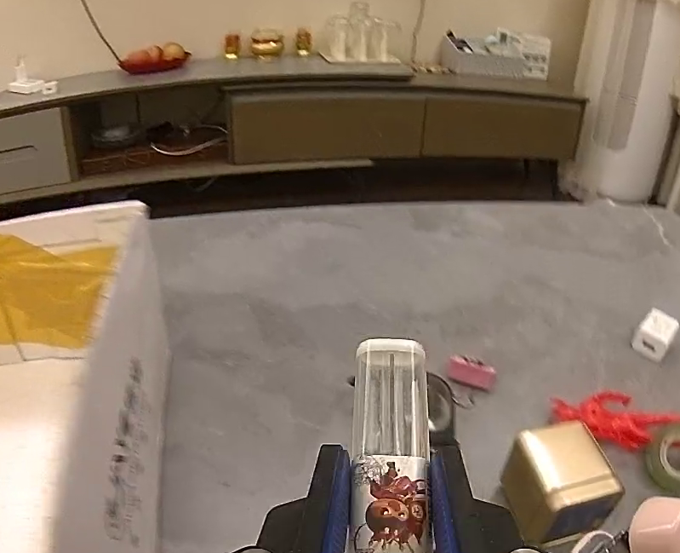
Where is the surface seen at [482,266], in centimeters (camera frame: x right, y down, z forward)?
(13.9, -1.1, 49.9)

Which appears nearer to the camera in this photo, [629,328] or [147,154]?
[629,328]

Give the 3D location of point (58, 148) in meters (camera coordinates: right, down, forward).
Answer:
(-0.838, -0.391, 1.363)

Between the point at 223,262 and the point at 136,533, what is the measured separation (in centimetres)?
31.6

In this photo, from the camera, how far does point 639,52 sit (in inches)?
56.95

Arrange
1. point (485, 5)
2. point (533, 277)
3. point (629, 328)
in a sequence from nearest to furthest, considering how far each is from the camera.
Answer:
point (629, 328)
point (533, 277)
point (485, 5)

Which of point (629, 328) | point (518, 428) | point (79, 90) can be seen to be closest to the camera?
point (518, 428)

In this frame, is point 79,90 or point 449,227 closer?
point 449,227

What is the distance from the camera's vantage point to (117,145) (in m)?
1.51

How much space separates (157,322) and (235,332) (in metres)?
0.08

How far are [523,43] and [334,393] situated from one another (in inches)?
71.24

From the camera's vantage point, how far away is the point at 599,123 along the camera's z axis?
1.64 metres

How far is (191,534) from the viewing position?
0.25 m

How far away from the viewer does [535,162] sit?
190.3 cm

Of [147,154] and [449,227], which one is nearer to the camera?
[449,227]

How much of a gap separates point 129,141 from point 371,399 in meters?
1.62

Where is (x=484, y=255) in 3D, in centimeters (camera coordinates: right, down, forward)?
(14.6, -2.3, 51.8)

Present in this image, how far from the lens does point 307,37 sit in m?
1.66

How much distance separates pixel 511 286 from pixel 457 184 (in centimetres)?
138.5

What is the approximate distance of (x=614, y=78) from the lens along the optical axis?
1.54 metres

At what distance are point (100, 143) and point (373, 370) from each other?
5.396 ft

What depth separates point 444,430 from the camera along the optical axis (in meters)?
0.29

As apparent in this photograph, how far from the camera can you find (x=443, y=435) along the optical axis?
28.3cm
